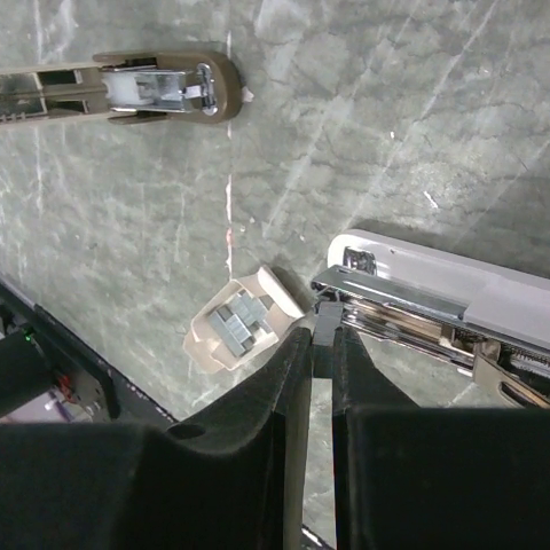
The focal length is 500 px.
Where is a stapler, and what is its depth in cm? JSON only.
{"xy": [138, 86], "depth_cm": 20.2}
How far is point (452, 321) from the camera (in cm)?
14.6
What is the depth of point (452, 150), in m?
0.153
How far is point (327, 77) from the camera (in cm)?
16.9
